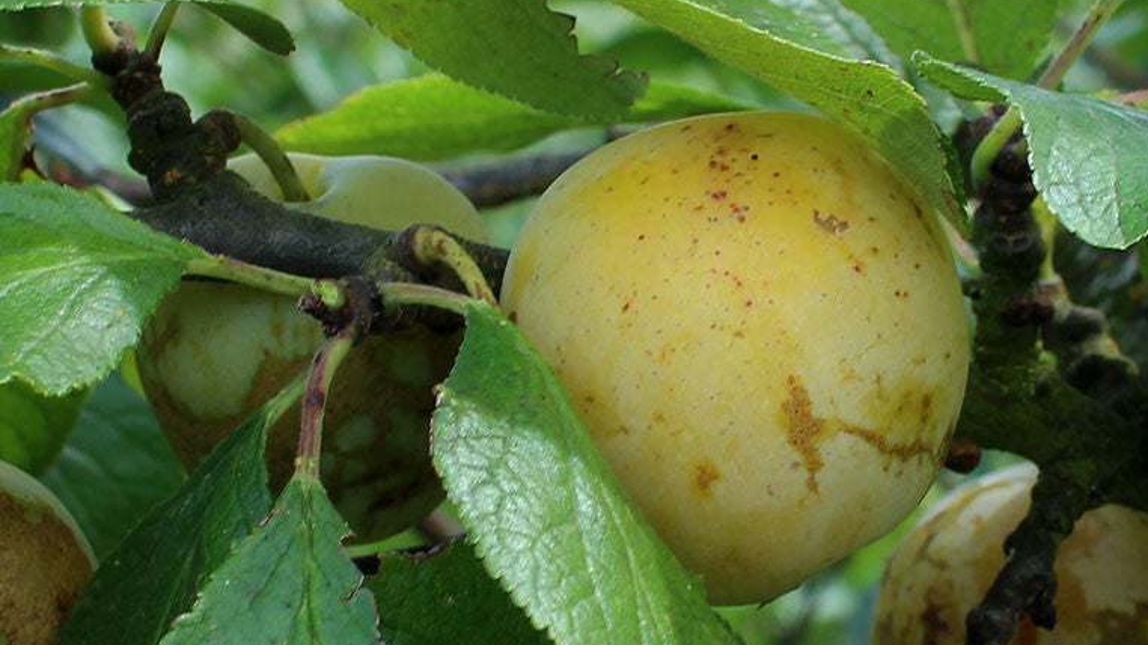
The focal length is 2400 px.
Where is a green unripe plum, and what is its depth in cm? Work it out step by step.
Pixel: (751, 339)
Edges: (633, 136), (864, 543)
Size in pixels = √((864 − 633)² + (543 − 136)²) = 468 px
True size ≈ 3.9 cm
Distance from the camera = focal length × true size ÷ size in pixels = 2400 × 3.9 ÷ 468 = 20.0 cm
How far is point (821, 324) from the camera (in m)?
0.196
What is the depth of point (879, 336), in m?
0.199
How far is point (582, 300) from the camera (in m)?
0.198
